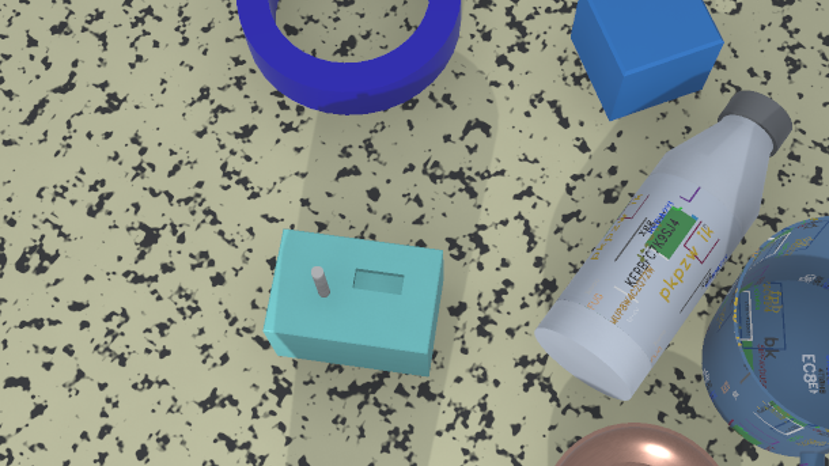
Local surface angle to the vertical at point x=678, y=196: 73°
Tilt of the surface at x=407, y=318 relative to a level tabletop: 0°
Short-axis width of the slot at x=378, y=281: 0.9 centimeters
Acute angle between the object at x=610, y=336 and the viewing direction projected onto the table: 41°
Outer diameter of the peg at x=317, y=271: 0.5 centimeters
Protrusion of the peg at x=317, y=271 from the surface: 2.7 centimeters
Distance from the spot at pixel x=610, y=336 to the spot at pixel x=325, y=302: 11.6 centimeters
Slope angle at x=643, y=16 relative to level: 0°
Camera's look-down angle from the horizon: 70°
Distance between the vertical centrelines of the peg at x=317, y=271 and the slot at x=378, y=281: 2.3 centimeters
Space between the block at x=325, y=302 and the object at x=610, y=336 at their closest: 4.2 centimeters
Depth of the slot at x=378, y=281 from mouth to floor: 0.4 centimeters
